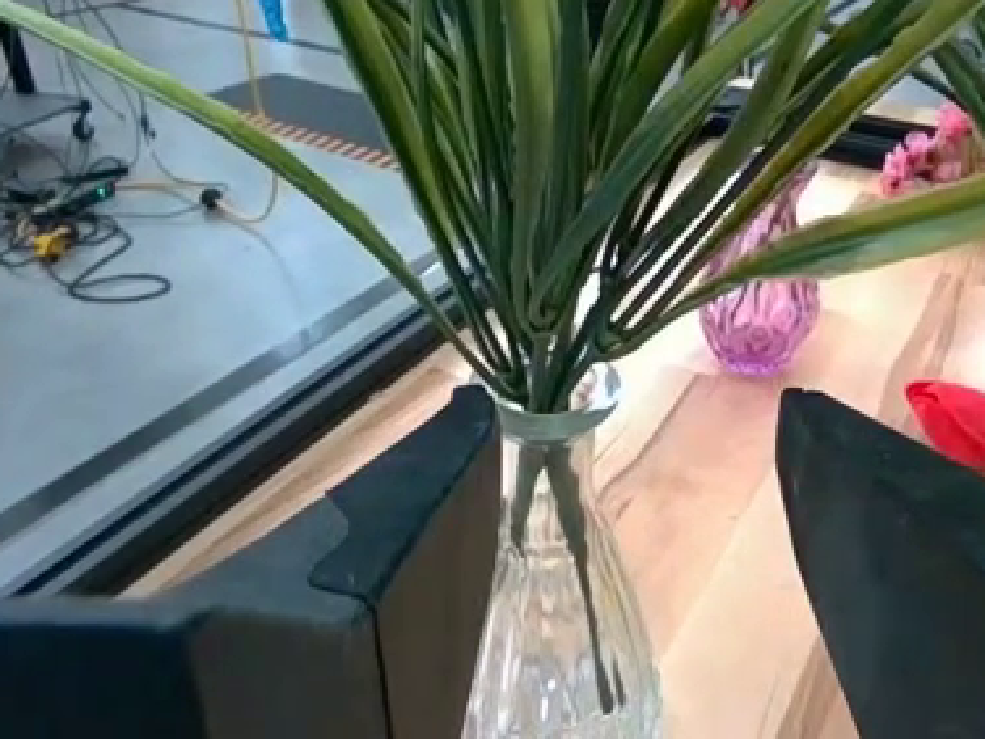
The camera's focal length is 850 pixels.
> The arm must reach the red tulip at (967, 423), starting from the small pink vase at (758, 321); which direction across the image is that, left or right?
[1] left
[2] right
[2]
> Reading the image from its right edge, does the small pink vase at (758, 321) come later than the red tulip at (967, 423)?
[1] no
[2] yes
[2]
